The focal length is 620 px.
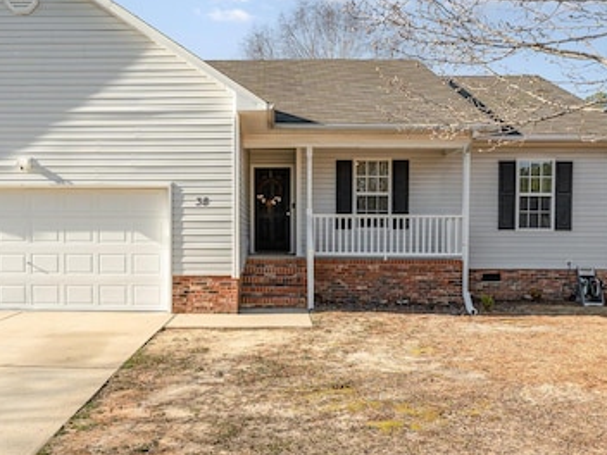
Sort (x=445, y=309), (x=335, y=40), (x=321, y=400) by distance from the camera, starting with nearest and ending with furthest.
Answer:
(x=321, y=400)
(x=445, y=309)
(x=335, y=40)

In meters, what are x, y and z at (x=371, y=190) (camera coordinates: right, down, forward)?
(1.33, -0.74, 12.45)

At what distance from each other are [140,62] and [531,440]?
7945 mm

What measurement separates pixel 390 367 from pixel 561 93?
393 inches

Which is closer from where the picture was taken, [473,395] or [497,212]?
[473,395]

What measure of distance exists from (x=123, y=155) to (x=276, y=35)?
21116 millimetres

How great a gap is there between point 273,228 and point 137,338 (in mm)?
5448

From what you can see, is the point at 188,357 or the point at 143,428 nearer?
the point at 143,428

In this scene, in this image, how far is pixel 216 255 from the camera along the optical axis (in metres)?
10.1

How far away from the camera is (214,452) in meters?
4.30

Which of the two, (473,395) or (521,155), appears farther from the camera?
(521,155)

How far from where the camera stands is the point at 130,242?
33.3 feet

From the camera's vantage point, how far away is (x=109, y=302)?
10133 millimetres

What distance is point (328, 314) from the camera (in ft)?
34.4

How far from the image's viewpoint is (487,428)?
5.04 metres

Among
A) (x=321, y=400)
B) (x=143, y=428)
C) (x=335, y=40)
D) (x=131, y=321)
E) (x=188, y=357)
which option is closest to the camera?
(x=143, y=428)

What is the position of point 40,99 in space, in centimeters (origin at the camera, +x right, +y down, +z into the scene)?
(-430, -210, 982)

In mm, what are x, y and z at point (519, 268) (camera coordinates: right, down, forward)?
(4266, 798, 12726)

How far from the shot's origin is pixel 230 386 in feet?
19.7

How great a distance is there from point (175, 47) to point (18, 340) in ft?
16.7

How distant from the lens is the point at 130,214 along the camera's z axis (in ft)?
33.3

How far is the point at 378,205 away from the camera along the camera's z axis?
12.5 metres

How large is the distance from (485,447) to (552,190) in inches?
360
